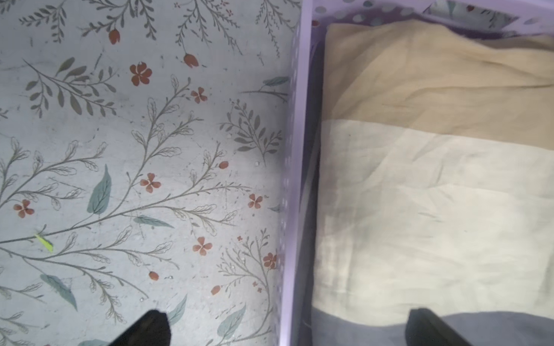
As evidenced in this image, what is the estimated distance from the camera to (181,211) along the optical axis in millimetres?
207

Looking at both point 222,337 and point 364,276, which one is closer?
point 364,276

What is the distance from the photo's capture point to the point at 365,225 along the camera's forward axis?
14.0 cm

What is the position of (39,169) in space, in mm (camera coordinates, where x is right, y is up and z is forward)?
(-176, 2, 193)

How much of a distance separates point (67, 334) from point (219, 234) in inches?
5.19

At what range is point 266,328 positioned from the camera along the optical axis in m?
0.216

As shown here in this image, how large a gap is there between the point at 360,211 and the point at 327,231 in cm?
2.2

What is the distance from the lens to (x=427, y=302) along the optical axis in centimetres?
14.4

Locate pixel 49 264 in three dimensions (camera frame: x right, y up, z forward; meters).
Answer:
(-0.170, -0.064, 0.193)

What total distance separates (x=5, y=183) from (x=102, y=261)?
0.085 m

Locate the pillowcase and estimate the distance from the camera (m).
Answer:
(471, 207), 0.139 m

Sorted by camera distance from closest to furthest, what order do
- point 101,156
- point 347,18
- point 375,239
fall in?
point 375,239 → point 347,18 → point 101,156

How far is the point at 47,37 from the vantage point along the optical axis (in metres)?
0.194

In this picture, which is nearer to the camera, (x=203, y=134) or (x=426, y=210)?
(x=426, y=210)

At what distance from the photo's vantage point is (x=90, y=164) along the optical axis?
0.198 metres

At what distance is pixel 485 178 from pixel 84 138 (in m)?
0.272

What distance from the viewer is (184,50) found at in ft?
0.682

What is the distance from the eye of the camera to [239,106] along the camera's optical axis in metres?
0.214
